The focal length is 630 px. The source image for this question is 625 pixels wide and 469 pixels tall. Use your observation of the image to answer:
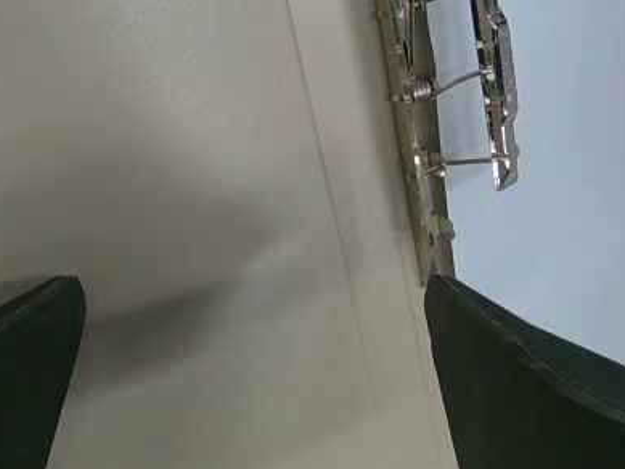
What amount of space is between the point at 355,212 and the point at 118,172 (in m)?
0.07

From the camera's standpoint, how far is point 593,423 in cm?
7.5

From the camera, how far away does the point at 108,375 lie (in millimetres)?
160

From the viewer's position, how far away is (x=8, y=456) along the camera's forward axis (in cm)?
10.9

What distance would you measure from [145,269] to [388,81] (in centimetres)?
8.9

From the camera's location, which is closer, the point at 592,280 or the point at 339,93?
the point at 339,93

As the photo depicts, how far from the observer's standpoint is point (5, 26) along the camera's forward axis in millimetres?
129

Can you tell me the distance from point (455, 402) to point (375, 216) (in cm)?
7.5

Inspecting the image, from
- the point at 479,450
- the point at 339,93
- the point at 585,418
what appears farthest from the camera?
the point at 339,93

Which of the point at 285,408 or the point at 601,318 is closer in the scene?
the point at 285,408

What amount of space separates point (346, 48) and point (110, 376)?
0.11m

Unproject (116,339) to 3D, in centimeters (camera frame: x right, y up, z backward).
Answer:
(-5.0, -2.7, -15.9)

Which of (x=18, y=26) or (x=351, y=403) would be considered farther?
(x=351, y=403)

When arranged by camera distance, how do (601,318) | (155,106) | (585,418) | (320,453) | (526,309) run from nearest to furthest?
(585,418)
(155,106)
(320,453)
(526,309)
(601,318)

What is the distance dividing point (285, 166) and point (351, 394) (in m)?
0.08

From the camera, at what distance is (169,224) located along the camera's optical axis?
15.9 centimetres

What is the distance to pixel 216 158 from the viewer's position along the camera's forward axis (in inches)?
6.39

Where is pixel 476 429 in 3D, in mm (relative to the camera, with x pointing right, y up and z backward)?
(30, -36, -119)

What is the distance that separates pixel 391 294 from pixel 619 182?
0.384 feet

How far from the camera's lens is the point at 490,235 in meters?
0.22

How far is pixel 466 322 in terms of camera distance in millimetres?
123

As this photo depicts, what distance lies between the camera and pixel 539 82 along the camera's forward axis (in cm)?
21.9

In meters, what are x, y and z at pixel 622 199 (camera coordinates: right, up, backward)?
(0.125, 0.014, -0.259)
